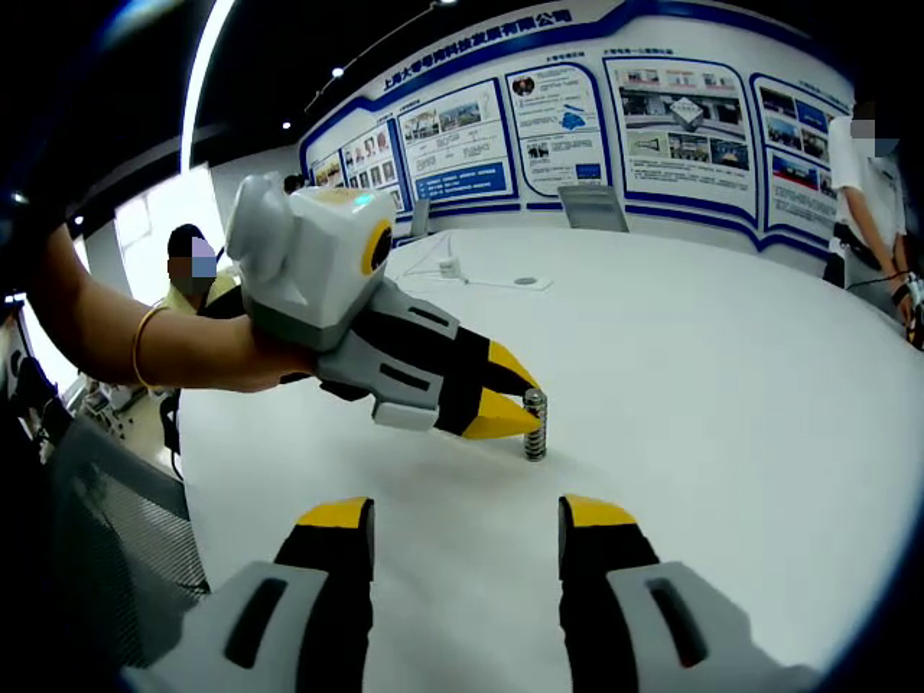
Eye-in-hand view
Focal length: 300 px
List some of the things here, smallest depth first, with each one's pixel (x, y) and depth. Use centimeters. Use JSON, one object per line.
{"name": "white power adapter", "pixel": [449, 267], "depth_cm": 59.4}
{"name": "gray office chair", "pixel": [591, 207], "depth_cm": 130.8}
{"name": "blue white poster board", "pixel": [560, 139], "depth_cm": 167.2}
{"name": "blue white poster board", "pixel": [455, 143], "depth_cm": 216.7}
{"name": "gray office chair", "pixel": [422, 208], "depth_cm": 263.7}
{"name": "blue white poster board", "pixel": [371, 160], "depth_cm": 280.6}
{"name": "blue white poster board", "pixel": [327, 172], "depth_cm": 337.1}

